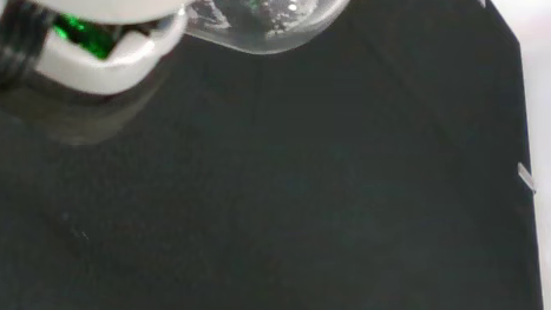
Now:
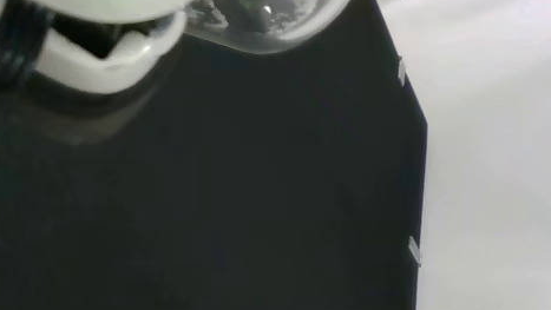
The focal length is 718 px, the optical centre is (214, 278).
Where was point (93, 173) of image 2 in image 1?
[168, 154]
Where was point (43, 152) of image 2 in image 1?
[115, 142]
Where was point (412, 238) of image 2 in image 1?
[521, 165]
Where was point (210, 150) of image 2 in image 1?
[283, 110]
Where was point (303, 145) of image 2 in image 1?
[383, 88]
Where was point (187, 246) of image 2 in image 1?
[274, 211]
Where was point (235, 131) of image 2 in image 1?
[307, 86]
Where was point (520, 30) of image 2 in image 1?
out of view
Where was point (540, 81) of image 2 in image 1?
out of view
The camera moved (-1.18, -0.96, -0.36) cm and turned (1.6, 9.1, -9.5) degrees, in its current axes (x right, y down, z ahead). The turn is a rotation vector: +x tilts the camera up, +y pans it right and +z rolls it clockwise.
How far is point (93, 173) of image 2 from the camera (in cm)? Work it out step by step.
Match in image 1: (168, 154)
Lens distortion: small
With the camera's turn undone = (168, 154) rotated by (-1.6, -9.1, 9.5) degrees = (72, 157)
Parallax in x = 72 - 93 = -21 px
Pixels from centre = 72 - 214 = -142 px
Depth = (focal length · move right - pixels from centre · move ahead) / parallax = (718 · (-1.18) - (-142) · (-0.36)) / (-21) = (-847.24 - 51.12) / (-21) = -898.36 / (-21) = 42.8 cm
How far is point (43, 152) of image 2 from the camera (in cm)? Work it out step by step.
Match in image 1: (115, 142)
Lens distortion: small
With the camera's turn undone = (115, 142) rotated by (-1.6, -9.1, 9.5) degrees = (20, 134)
Parallax in x = 20 - 43 = -23 px
Pixels from centre = 20 - 214 = -194 px
Depth = (focal length · move right - pixels from centre · move ahead) / parallax = (718 · (-1.18) - (-194) · (-0.36)) / (-23) = (-847.24 - 69.84) / (-23) = -917.08 / (-23) = 39.9 cm
